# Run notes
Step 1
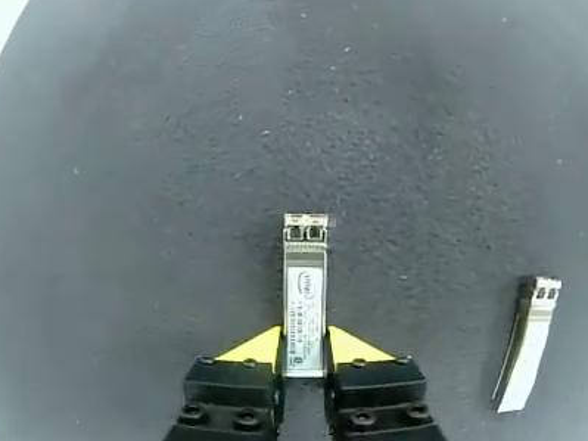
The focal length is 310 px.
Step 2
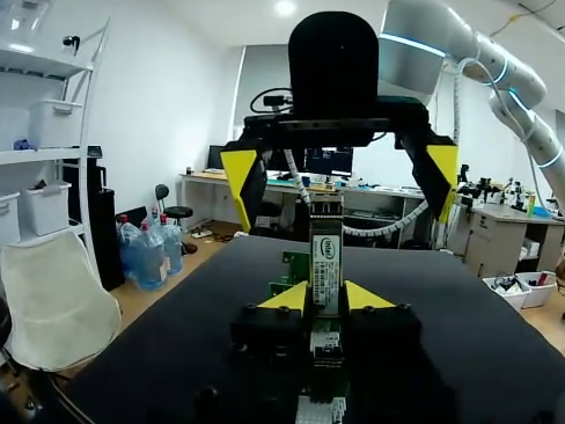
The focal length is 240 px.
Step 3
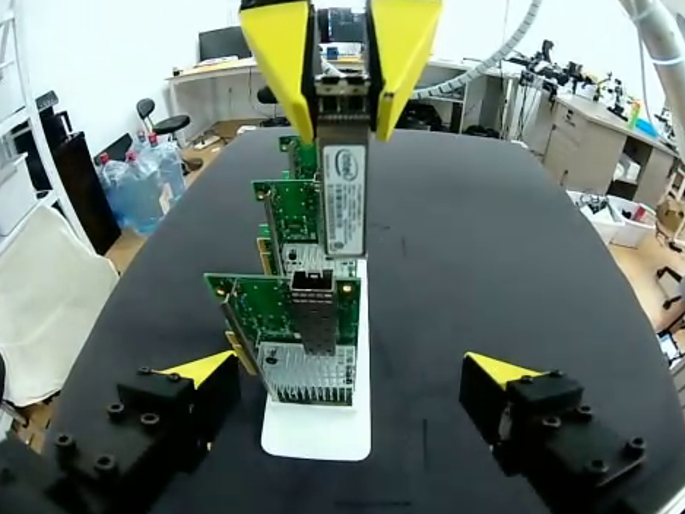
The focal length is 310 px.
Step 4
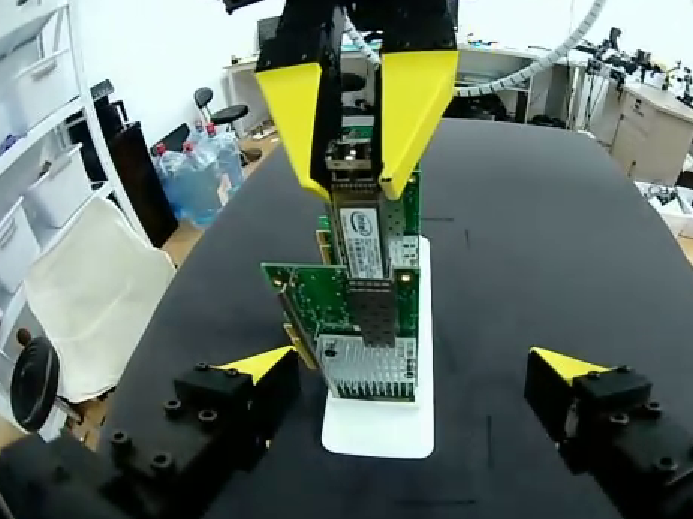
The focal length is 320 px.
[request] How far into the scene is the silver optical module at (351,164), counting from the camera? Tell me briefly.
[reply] The silver optical module at (351,164) sits about 7.9 cm away.
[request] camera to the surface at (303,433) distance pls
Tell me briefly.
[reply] Estimated at 21.3 cm.
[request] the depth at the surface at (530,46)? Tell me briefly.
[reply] Estimated at 189.5 cm.
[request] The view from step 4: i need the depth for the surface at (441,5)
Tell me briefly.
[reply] About 7.2 cm from the camera.
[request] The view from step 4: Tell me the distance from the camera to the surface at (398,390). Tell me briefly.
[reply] I'd estimate 17.9 cm.
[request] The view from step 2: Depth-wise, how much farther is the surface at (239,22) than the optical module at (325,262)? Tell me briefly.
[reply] By about 207.5 cm.
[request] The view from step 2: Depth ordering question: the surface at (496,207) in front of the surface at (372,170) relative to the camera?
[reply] yes
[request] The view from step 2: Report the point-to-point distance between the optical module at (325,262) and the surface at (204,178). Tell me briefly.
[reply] That's roughly 274.9 cm.
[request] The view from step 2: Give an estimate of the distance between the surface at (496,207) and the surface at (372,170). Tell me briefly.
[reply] 157.5 cm or so.
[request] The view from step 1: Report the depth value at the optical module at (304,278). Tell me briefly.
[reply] It's 9.9 cm away.
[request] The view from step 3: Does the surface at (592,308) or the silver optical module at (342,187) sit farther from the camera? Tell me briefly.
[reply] Farther: the surface at (592,308)
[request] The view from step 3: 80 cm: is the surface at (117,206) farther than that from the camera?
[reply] yes
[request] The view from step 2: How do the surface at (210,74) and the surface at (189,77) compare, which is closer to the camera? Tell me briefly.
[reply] The nearer one is the surface at (189,77).
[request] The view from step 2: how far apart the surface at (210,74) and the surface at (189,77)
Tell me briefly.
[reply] Around 46.6 cm.
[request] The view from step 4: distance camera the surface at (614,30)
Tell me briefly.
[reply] It's roughly 106.4 cm from the lens.
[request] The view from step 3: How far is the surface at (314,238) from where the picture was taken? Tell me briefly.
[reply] About 20.1 cm from the camera.
